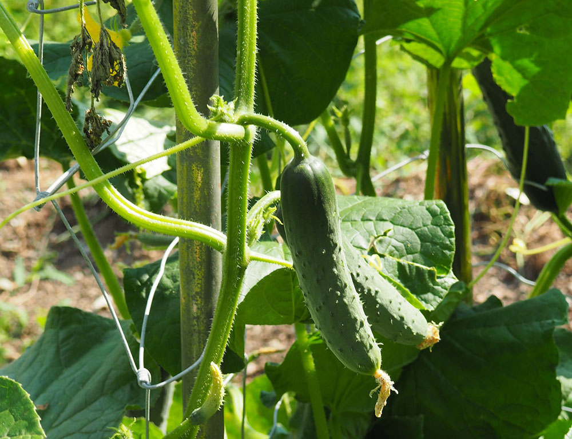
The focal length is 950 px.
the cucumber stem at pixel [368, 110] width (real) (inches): 0.3
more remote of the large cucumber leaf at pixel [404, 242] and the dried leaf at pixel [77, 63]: large cucumber leaf
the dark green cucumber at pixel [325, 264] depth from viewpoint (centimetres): 48.8
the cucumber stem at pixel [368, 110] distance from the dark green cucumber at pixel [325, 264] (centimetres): 29.2
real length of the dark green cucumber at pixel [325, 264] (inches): 4.5
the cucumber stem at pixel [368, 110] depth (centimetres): 75.5
